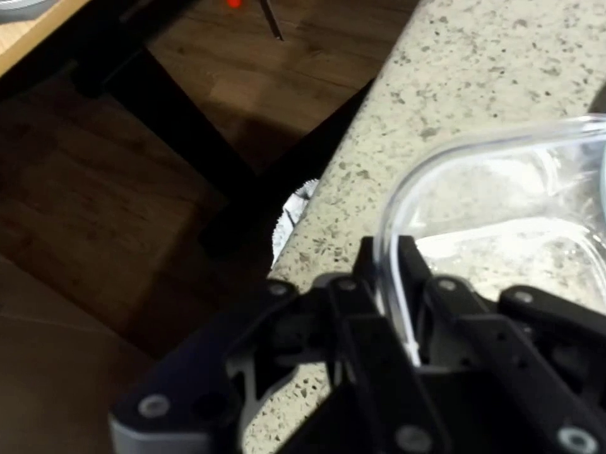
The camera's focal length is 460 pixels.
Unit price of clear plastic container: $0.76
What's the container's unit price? $0.76 each
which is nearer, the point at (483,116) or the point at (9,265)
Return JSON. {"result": "point at (483,116)"}
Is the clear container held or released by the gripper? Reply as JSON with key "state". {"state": "held"}
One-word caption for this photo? Gripping
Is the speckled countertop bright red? No, it's pale cream or off-white.
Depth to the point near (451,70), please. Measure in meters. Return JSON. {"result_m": 0.261}
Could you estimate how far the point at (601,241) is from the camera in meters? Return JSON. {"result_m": 0.207}
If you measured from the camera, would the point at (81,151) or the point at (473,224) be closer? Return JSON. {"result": "point at (473,224)"}
